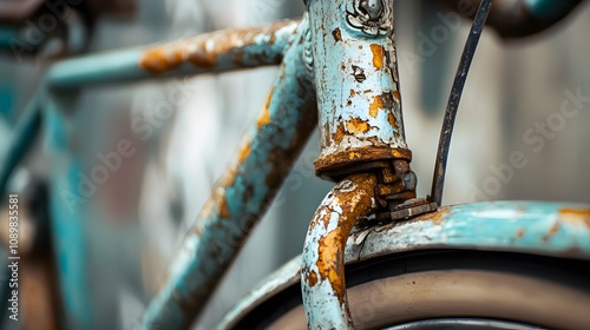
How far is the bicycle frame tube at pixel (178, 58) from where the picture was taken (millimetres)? Around 1243 mm
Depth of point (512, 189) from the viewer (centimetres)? Around 149.2 cm
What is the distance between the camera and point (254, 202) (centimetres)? Around 110.9 cm
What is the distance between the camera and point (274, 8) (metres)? Around 1.606 m
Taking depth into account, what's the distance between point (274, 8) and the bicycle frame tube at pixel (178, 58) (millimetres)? Around 392 mm
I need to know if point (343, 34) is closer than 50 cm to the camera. No
